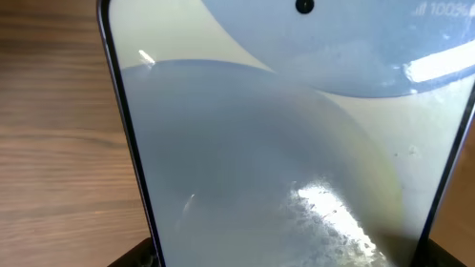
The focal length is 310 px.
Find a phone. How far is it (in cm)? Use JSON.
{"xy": [299, 80], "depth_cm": 6.4}
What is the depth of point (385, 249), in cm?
8.5
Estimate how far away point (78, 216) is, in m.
0.279
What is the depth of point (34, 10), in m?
0.196
